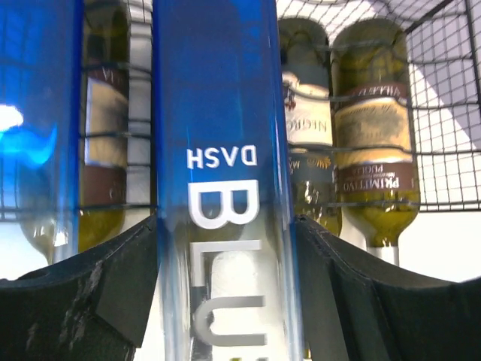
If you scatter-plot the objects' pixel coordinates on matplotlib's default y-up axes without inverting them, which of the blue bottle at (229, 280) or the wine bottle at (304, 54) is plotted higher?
the blue bottle
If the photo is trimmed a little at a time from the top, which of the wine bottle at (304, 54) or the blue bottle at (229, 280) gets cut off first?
the wine bottle
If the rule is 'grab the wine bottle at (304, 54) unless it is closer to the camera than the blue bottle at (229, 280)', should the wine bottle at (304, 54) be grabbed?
yes
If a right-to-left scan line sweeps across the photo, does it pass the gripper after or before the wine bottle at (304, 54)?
after
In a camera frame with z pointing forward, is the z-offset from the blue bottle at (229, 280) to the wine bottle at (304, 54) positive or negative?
positive
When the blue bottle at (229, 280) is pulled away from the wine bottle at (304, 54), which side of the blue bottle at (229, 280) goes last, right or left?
right
